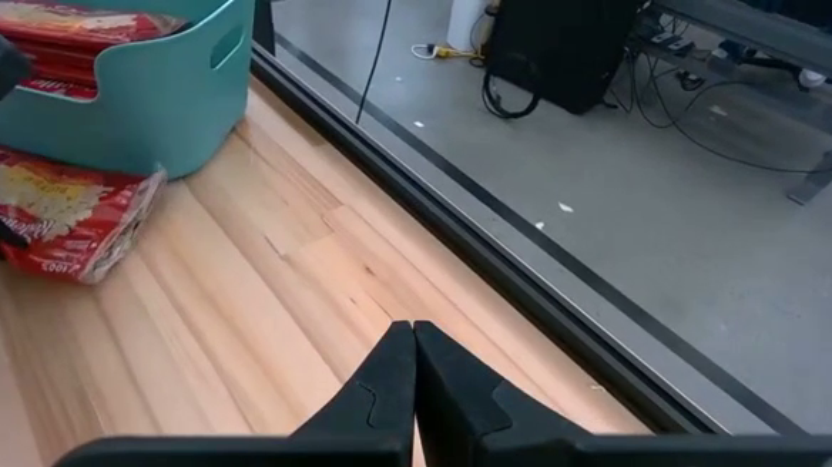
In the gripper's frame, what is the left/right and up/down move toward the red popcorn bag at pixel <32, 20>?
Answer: Shift 269 mm left and 103 mm up.
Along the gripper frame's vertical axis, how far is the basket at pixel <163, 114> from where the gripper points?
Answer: Move 37 mm up.
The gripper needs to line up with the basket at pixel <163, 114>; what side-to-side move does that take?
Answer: Roughly 156 mm left for the basket.
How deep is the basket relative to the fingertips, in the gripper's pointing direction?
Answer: The basket is 236 mm ahead.
